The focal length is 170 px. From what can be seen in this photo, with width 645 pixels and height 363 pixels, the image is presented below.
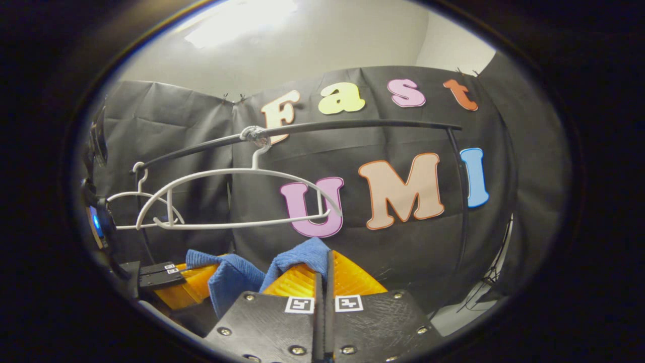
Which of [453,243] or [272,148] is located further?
[272,148]

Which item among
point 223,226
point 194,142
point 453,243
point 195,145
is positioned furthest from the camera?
point 194,142

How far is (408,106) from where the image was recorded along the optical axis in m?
0.62

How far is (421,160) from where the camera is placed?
0.57 metres

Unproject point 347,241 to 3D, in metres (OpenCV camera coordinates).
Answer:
(0.098, 0.265, 0.625)

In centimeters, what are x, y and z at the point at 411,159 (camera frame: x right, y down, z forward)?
(36.3, -12.4, 58.5)

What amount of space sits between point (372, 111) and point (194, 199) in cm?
98.0

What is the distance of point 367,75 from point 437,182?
2.505ft

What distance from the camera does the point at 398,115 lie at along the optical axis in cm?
63.2

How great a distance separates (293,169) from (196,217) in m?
0.56

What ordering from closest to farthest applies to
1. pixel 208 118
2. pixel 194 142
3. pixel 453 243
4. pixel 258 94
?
pixel 453 243, pixel 194 142, pixel 208 118, pixel 258 94

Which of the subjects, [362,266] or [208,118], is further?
[208,118]

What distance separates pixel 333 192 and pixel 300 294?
581mm

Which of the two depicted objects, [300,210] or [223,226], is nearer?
[223,226]

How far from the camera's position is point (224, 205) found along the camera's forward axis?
71.2 cm

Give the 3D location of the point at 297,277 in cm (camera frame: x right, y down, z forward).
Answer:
(-1.9, 7.2, 9.4)

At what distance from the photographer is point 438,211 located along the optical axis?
534 mm

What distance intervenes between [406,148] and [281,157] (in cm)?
57.2

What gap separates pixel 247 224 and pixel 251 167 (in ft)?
2.05

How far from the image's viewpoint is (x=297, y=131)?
10.92 inches

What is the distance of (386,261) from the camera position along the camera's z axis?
566 millimetres

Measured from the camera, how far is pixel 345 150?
0.66 m

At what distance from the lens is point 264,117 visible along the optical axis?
0.81 metres
